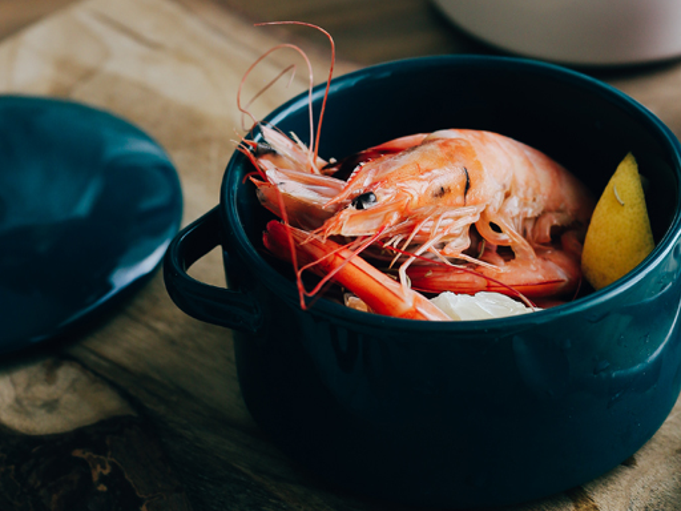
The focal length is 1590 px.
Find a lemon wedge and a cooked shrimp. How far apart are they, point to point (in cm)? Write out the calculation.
Lemon wedge: at (617, 228), depth ≈ 46.0 cm
Cooked shrimp: at (459, 196), depth ≈ 47.8 cm
Difference in the image plane ≈ 4.7 cm
Depth difference = 47.8 − 46.0 = 1.8 cm
Straight-line distance = √(difference in the image plane² + depth difference²) = √(4.7² + 1.8²) = 5.0 cm
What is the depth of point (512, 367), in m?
0.409
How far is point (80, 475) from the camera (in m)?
0.460
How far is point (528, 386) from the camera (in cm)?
41.4
